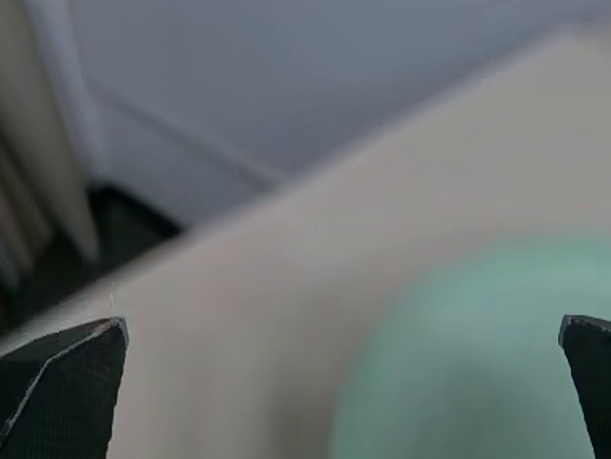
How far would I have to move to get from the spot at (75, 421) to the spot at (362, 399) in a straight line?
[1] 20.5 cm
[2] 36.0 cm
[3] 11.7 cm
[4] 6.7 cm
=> [3] 11.7 cm
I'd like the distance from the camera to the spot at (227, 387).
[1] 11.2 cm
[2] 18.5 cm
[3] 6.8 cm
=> [2] 18.5 cm
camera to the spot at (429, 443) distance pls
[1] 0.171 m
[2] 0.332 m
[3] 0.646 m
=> [1] 0.171 m
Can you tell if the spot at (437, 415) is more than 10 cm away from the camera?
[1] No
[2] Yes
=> [2] Yes
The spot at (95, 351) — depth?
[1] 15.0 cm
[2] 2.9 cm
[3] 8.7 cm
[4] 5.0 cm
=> [3] 8.7 cm
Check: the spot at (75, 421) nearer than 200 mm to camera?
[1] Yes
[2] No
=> [1] Yes
